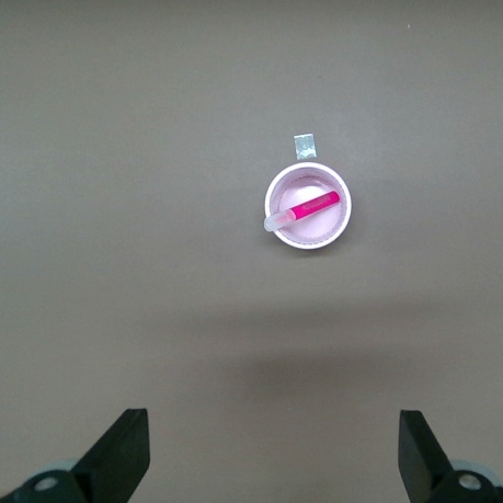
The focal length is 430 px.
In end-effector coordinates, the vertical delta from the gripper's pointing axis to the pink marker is 3.2 inches up.
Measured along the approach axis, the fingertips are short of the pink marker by 11.5 inches.
